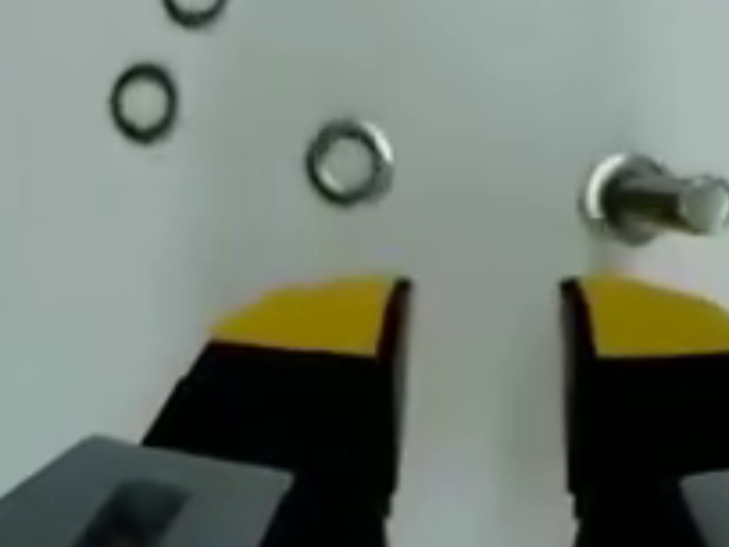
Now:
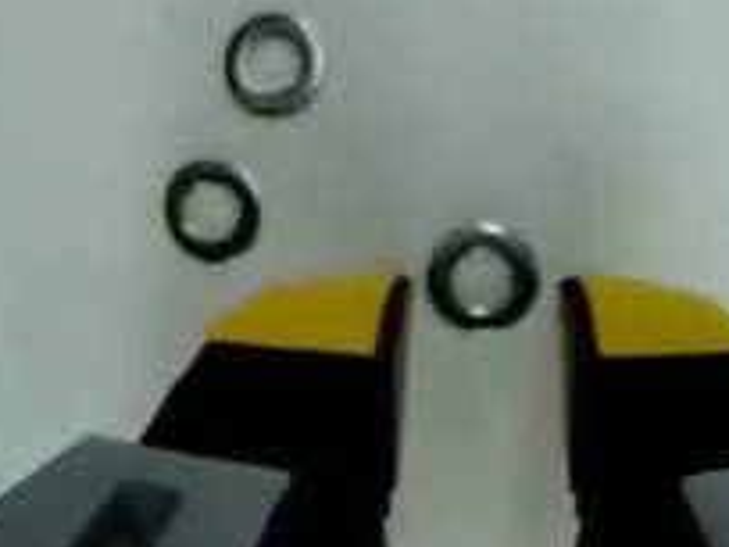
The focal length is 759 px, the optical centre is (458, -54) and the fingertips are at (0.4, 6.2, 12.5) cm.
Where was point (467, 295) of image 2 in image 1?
[332, 175]
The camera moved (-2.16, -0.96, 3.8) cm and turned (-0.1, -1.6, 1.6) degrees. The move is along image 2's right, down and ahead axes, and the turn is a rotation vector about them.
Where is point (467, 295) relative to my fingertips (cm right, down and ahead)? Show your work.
Match in image 1: (332, 175)
Lens distortion: too large to triangulate
Estimated depth ≈ 12.2 cm
Right of the camera ≈ 0.2 cm
Down from the camera ≈ 6.1 cm
Offset = (right, down, depth) - fingertips = (0.2, 6.1, 12.2) - (0.4, 6.2, 12.5) = (-0.2, -0.1, -0.3) cm
Between the fingers? yes
